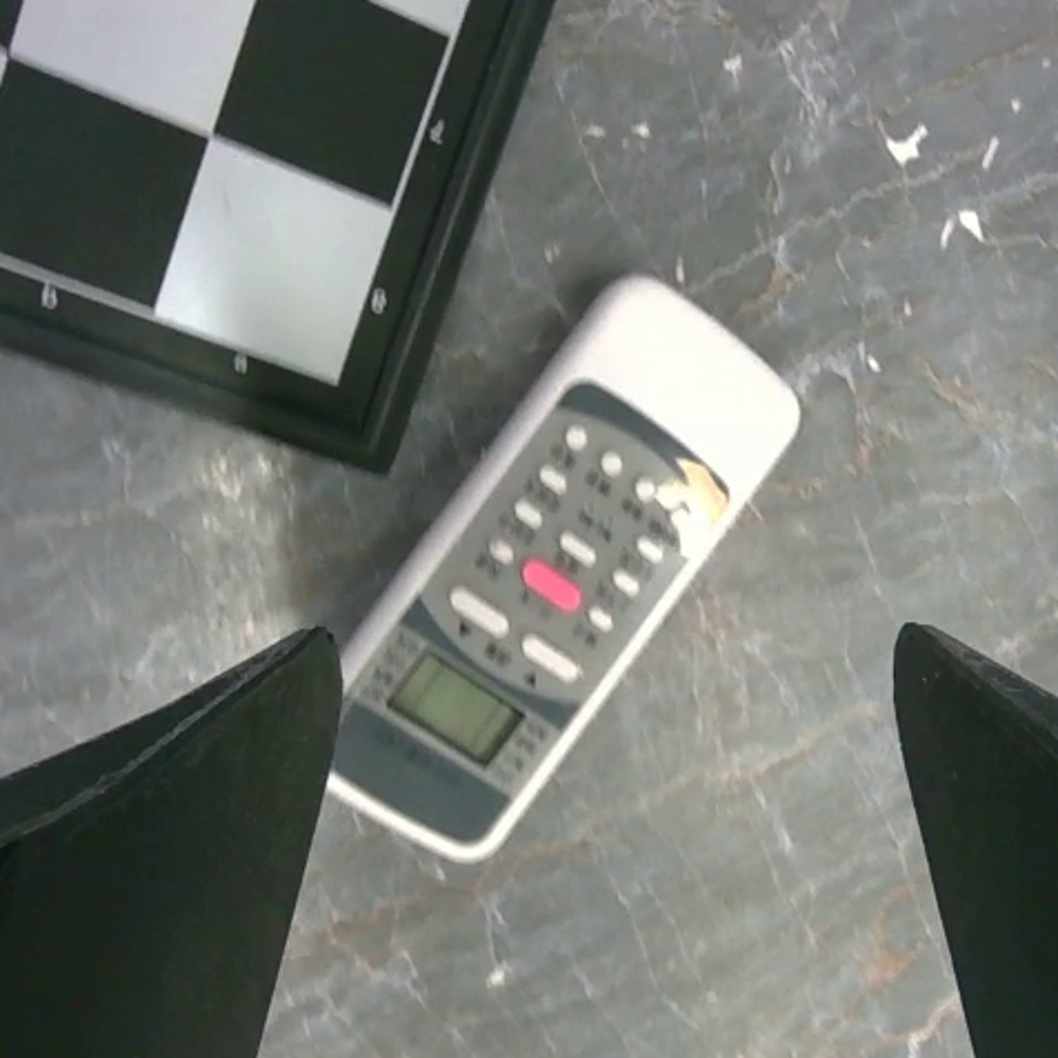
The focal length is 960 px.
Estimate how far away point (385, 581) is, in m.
0.220
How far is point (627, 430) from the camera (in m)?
0.209
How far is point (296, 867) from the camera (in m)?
0.129
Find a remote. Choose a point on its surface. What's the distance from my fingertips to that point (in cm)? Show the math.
Where the fingertips would meet: at (614, 652), depth ≈ 14.9 cm
Remote: at (561, 552), depth ≈ 21.0 cm
Ahead = object depth - fingertip depth = 21.0 - 14.9 = 6.1 cm
Right of the fingertips ≈ -1.2 cm
Down from the fingertips ≈ -1.4 cm
Straight-line distance = √(ahead² + right² + down²) = √(6.1² + (-1.2)² + (-1.4)²) = 6.4 cm
